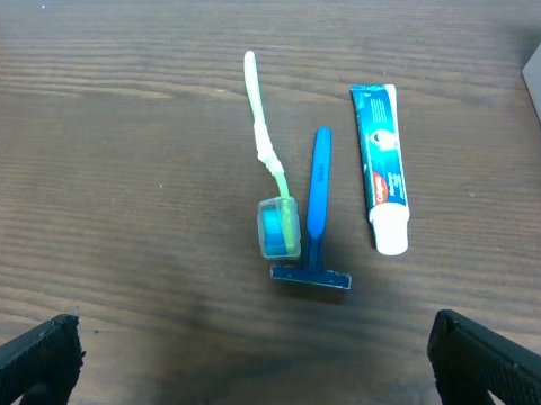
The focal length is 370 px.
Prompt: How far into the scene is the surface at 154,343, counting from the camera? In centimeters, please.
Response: Its depth is about 18.5cm.

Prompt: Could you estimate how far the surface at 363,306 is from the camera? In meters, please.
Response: That's 0.196m.

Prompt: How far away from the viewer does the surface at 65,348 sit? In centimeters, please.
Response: 8.6cm or so.

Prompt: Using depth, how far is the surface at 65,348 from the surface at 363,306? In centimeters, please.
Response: 15.0cm or so.

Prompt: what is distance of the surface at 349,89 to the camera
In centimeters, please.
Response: 27.6cm, roughly.

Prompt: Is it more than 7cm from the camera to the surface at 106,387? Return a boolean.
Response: True

